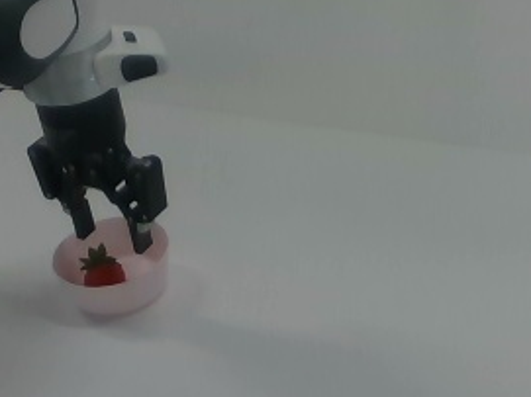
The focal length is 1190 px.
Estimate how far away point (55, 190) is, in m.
1.151
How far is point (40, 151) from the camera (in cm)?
112.8
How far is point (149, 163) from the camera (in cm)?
107.4
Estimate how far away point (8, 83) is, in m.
0.929
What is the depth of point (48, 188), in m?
1.148
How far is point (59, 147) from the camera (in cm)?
106.3
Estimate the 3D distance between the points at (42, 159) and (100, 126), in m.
0.105
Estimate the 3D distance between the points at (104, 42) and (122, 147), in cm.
10.6
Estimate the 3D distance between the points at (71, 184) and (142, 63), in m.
0.153
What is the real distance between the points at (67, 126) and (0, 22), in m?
0.167
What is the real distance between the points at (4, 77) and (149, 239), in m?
0.266
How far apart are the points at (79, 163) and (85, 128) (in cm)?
6.4
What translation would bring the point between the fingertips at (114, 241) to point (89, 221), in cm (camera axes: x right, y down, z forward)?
-2.7, -1.9, 1.4
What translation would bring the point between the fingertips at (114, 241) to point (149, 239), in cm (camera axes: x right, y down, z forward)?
3.7, -0.3, -2.7
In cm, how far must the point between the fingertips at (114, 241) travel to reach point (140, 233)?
4.8
